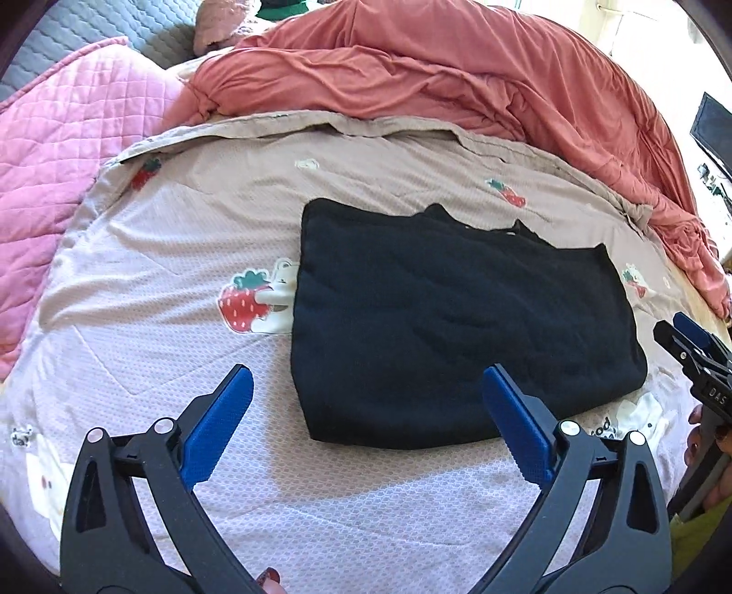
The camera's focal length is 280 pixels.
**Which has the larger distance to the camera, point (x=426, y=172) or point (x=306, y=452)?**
point (x=426, y=172)

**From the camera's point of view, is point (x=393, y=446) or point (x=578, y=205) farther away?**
point (x=578, y=205)

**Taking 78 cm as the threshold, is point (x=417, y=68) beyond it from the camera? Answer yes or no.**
no

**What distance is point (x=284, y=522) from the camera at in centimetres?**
12.9 cm

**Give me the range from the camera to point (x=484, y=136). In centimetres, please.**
46.8 cm

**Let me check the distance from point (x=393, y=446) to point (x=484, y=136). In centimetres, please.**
55.9 cm

